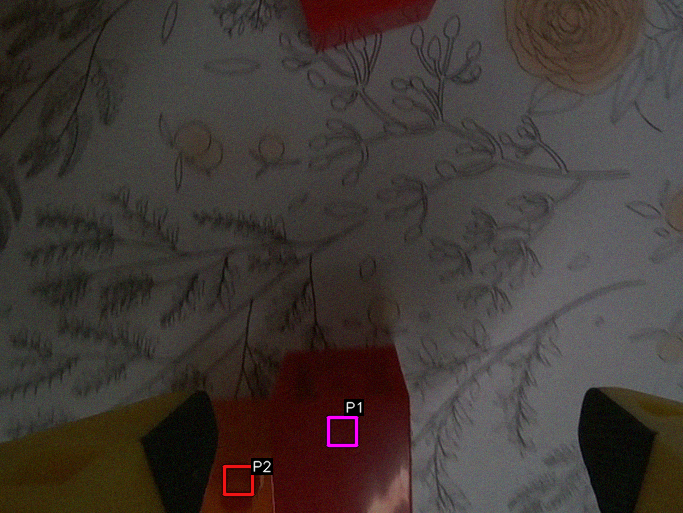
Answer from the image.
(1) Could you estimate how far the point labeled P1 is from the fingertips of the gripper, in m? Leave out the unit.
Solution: 0.017
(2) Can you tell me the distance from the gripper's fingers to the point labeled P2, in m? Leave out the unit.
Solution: 0.043
